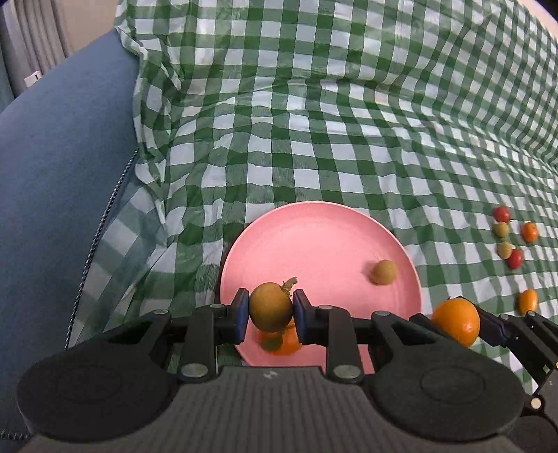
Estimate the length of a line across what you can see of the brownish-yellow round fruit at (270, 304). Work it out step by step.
Actual span ~ 2.8 cm
Endpoints: (270, 282), (270, 332)
Span in pixels = 332 - 282 = 50 px
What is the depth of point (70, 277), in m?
0.18
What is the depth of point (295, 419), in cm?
4.4
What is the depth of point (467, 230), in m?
0.31
